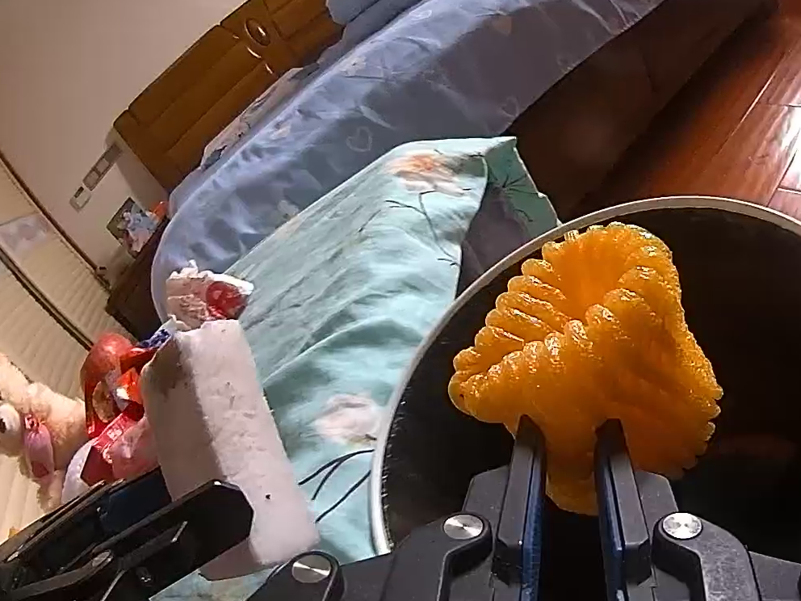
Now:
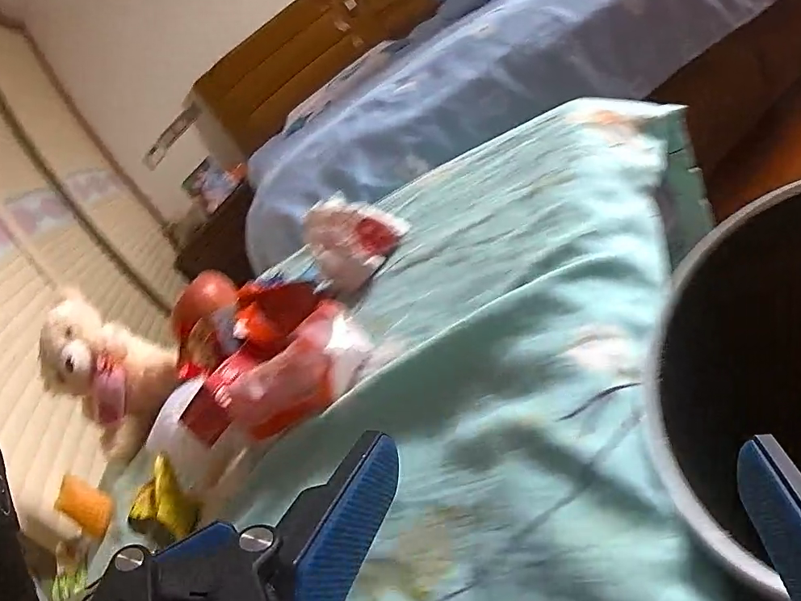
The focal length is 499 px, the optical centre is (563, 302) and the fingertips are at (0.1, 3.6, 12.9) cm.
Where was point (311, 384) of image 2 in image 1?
[159, 447]
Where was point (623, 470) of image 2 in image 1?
[338, 533]
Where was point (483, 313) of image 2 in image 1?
[269, 383]
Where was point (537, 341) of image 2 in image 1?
[301, 409]
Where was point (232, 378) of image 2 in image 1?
[115, 438]
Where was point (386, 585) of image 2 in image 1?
out of view
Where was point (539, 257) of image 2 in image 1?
[320, 324]
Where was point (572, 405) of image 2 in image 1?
[307, 472]
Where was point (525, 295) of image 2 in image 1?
[296, 365]
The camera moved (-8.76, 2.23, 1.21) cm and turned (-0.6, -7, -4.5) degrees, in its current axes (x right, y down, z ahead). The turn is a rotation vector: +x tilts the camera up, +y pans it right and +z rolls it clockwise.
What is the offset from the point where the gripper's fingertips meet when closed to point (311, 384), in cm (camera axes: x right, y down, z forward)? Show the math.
In image 1: (159, 447)
Lens distortion: too large to triangulate
Depth ≈ 23.9 cm
Right of the camera ≈ -13.4 cm
Down from the camera ≈ 4.3 cm
Offset = (right, down, depth) − fingertips = (-13.4, 4.3, 23.9) − (0.1, 3.6, 12.9) = (-13.5, 0.7, 11.0) cm
Would closing now pinch that exact spot? no
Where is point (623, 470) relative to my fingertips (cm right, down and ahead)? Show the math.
In image 1: (338, 533)
Lens distortion: too large to triangulate
Depth ≈ 15.1 cm
Right of the camera ≈ 1.9 cm
Down from the camera ≈ 5.3 cm
Offset = (right, down, depth) − fingertips = (1.9, 5.3, 15.1) − (0.1, 3.6, 12.9) = (1.8, 1.7, 2.2) cm
Would closing now pinch that exact spot? no
